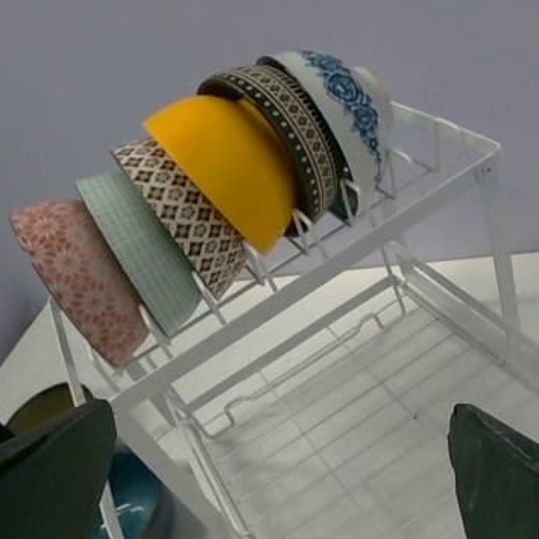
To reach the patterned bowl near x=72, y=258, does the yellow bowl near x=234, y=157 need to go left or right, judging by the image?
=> left
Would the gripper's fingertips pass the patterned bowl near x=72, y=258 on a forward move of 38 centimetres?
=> Yes
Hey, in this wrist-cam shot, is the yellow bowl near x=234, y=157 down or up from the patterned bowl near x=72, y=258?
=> up
